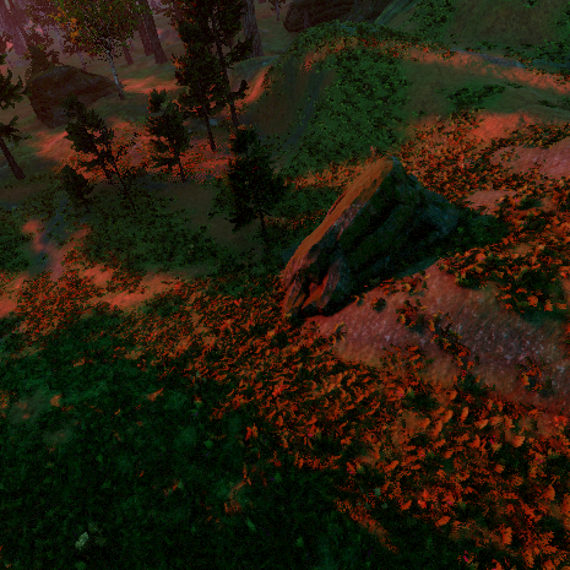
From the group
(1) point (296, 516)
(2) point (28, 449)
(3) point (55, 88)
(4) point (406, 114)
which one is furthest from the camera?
(3) point (55, 88)

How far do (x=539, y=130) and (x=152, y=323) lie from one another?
19484 mm

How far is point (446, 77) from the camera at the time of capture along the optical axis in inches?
916

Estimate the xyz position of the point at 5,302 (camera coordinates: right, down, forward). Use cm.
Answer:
(-1655, 102, 2172)

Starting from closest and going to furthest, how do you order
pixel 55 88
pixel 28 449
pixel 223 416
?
1. pixel 223 416
2. pixel 28 449
3. pixel 55 88

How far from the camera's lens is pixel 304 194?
23142 millimetres

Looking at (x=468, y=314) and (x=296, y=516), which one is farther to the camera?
(x=468, y=314)

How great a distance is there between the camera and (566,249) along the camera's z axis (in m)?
10.6

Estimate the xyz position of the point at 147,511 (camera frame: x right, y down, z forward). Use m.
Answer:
(-3.44, 5.63, 9.50)

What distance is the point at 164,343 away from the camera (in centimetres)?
1500

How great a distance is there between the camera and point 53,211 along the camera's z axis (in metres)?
28.2

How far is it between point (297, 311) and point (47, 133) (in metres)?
38.7

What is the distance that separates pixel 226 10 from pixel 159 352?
24609mm

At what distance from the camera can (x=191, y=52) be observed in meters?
26.0

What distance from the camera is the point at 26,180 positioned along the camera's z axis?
31641 millimetres

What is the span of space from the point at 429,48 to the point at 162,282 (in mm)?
21388

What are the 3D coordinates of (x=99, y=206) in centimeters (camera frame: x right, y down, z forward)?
(-1311, -552, 2646)

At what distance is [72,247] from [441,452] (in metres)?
23.4

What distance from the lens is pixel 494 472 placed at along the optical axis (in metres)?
8.24

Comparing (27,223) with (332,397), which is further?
(27,223)

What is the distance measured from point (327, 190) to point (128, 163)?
17382mm

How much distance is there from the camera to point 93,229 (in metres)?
24.5

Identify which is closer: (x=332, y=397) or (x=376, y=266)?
(x=332, y=397)
